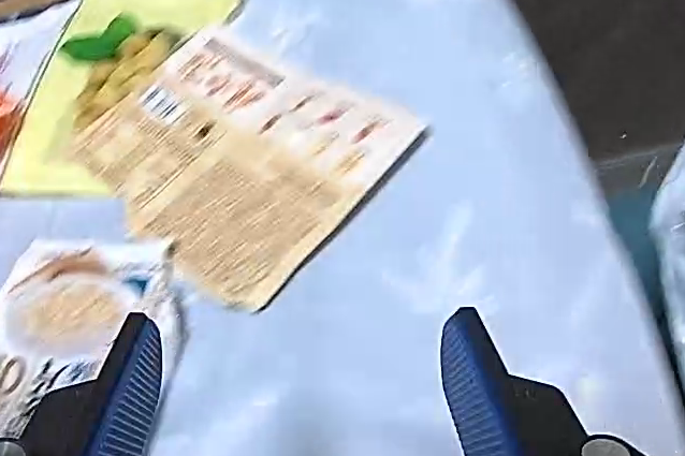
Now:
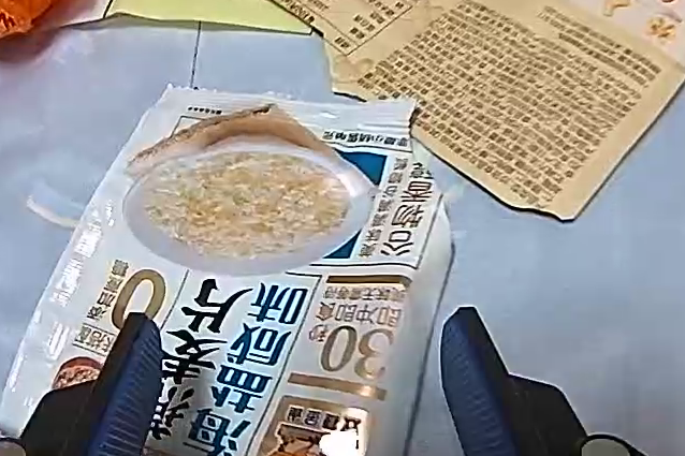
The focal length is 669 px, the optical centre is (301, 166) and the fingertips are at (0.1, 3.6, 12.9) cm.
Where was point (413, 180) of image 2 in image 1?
[161, 293]
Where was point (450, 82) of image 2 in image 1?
[200, 222]
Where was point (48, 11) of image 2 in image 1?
out of view
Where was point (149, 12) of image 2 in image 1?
[22, 187]
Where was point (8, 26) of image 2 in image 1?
out of view
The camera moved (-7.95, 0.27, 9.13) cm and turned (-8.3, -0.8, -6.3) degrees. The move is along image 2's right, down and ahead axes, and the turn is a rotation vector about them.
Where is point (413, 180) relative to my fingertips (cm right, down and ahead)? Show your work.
Same point in image 1: (161, 293)
Lens distortion: small
With the camera's turn undone = (161, 293) rotated by (8.3, 0.8, 6.3) degrees = (165, 179)
Disparity in x = 165 - 413 = -248 px
Pixels from centre = 165 - 301 = -136 px
Depth = (focal length · move right - pixels from centre · move ahead) / disparity = (669 · (-7.95) - (-136) · 9.13) / (-248) = (-5318.55 - (-1241.68)) / (-248) = -4076.87 / (-248) = 16.4 cm
Right of the camera = (x - centre x) · depth / focal length = (413 - 301) · 16.4 / 669 = 2.7 cm
Down from the camera = (y - centre y) · depth / focal length = (180 - 166) · 16.4 / 669 = 0.3 cm
From the fingertips = (right, down, depth) - fingertips = (2.7, 0.3, 16.4) - (0.1, 3.6, 12.9) = (2.6, -3.3, 3.5) cm
Would the fingertips close on that exact spot? no
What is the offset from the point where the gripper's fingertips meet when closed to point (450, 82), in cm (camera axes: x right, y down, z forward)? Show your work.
Same point in image 1: (200, 222)
Lens distortion: small
With the camera's turn undone = (200, 222) rotated by (8.3, 0.8, 6.3) degrees = (209, 114)
Disparity in x = 209 - 450 = -241 px
Pixels from centre = 209 - 301 = -92 px
Depth = (focal length · move right - pixels from centre · move ahead) / disparity = (669 · (-7.95) - (-92) · 9.13) / (-241) = (-5318.55 - (-839.96)) / (-241) = -4478.59 / (-241) = 18.6 cm
Right of the camera = (x - centre x) · depth / focal length = (450 - 301) · 18.6 / 669 = 4.1 cm
Down from the camera = (y - centre y) · depth / focal length = (82 - 166) · 18.6 / 669 = -2.3 cm
From the fingertips = (right, down, depth) - fingertips = (4.1, -2.3, 18.6) - (0.1, 3.6, 12.9) = (4.0, -5.9, 5.7) cm
Would the fingertips close on that exact spot? no
